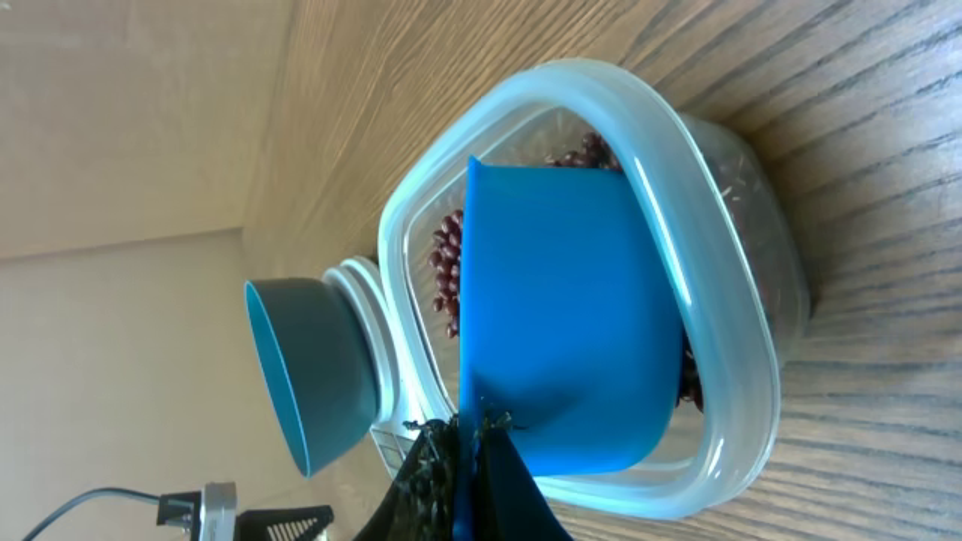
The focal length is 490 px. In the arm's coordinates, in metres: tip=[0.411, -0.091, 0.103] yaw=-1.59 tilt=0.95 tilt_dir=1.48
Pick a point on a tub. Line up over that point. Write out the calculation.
Tub: at (722, 301)
Where the gripper would land: (532, 419)
Gap right in the picture ≈ 0.021 m
Gap up in the picture ≈ 0.028 m
Picture right, in the arm's axes = (cos(yaw), sin(yaw)) = (cos(-1.59), sin(-1.59)) = (-0.019, -1.000)
Picture up, in the arm's axes = (-sin(yaw), cos(yaw)) = (1.000, -0.019)
Move = gap right × picture right + gap up × picture up = 0.021 × (-0.019, -1.000) + 0.028 × (1.000, -0.019) = (0.028, -0.022) m
New position = tip + move = (0.411, -0.091) + (0.028, -0.022) = (0.439, -0.113) m
Length of the move = √(0.028² + (-0.022)²) = 0.036 m
Lined up already (within 0.02 m)? 0.036 ≥ 0.02, so no
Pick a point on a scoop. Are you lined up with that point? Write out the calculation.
Scoop: at (564, 316)
Where the gripper would land: (532, 419)
Gap right in the picture ≈ -0.002 m
Gap up in the picture ≈ 0.020 m
Picture right, in the arm's axes = (cos(yaw), sin(yaw)) = (cos(-1.59), sin(-1.59)) = (-0.019, -1.000)
Picture up, in the arm's axes = (-sin(yaw), cos(yaw)) = (1.000, -0.019)
Move = gap right × picture right + gap up × picture up = -0.002 × (-0.019, -1.000) + 0.020 × (1.000, -0.019) = (0.020, 0.002) m
New position = tip + move = (0.411, -0.091) + (0.020, 0.002) = (0.431, -0.089) m
Length of the move = √(0.020² + 0.002²) = 0.02010 m
Lined up (within 0.02 m)? 0.02010 ≥ 0.02, so no
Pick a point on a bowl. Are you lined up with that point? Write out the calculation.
Bowl: at (308, 376)
Where the gripper would land: (532, 419)
Gap right in the picture ≈ -0.237 m
Gap up in the picture ≈ -0.125 m (measured in the arm's xy plane; from this camera angle, the point appears above the landing spot)
Picture right, in the arm's axes = (cos(yaw), sin(yaw)) = (cos(-1.59), sin(-1.59)) = (-0.019, -1.000)
Picture up, in the arm's axes = (-sin(yaw), cos(yaw)) = (1.000, -0.019)
Move = gap right × picture right + gap up × picture up = -0.237 × (-0.019, -1.000) + (-0.125) × (1.000, -0.019) = (-0.120, 0.239) m
New position = tip + move = (0.411, -0.091) + (-0.120, 0.239) = (0.291, 0.148) m
Length of the move = √((-0.120)² + 0.239²) = 0.267 m
Lined up (within 0.02 m)? 0.267 ≥ 0.02, so no
